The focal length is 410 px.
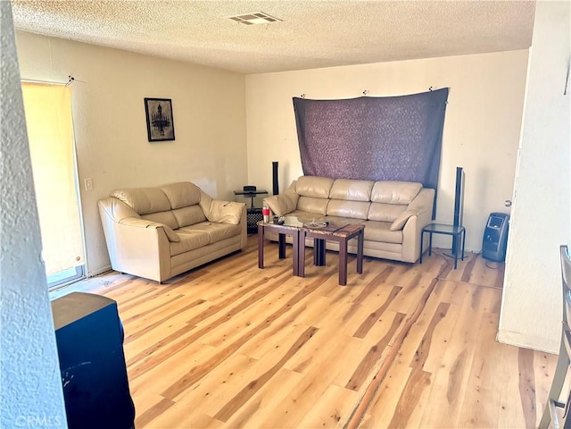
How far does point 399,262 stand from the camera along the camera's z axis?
4629 mm

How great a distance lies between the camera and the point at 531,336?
9.11 feet

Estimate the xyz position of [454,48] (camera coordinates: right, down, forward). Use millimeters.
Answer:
(1762, -1725, 4289)

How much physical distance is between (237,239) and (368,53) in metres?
2.56

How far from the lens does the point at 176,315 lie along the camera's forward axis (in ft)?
11.0

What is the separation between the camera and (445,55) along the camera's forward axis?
4734 mm

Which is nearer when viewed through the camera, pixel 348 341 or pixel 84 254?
pixel 348 341

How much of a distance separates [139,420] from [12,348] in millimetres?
1740

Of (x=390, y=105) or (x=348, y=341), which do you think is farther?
(x=390, y=105)

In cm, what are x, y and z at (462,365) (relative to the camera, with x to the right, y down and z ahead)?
(112, 95, 259)

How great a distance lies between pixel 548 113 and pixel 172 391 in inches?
110

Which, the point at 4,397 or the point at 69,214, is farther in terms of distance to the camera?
the point at 69,214

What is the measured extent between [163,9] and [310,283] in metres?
2.63

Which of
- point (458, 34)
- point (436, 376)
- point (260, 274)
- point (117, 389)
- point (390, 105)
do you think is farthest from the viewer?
point (390, 105)

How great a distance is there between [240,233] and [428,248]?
227 centimetres

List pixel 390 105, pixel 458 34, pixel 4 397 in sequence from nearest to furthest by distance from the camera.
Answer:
pixel 4 397 → pixel 458 34 → pixel 390 105

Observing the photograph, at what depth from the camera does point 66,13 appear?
2.96 m

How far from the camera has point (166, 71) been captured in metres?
4.89

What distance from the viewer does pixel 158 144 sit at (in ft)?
16.1

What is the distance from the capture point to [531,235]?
268 cm

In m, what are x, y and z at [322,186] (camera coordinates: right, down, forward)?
(0.50, -0.38, 5.51)

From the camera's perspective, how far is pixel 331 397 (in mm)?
2309

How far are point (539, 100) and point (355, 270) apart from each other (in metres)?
2.41
